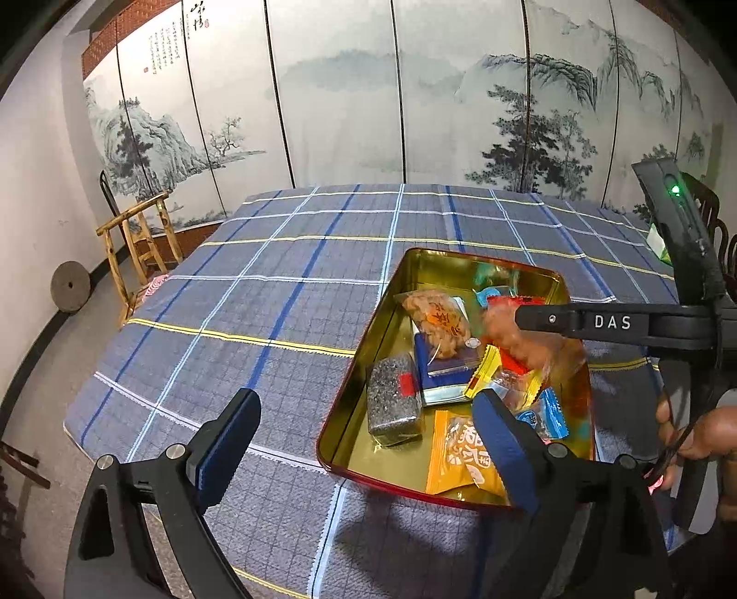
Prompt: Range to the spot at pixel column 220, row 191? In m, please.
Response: 1.278 m

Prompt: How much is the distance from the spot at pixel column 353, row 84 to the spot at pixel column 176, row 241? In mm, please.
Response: 980 mm

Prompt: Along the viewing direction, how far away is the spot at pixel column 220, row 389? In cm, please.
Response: 24.3 cm

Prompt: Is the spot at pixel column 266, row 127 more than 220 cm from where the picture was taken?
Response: no

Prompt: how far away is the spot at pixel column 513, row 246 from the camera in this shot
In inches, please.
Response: 15.3 in

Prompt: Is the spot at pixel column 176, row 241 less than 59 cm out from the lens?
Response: no

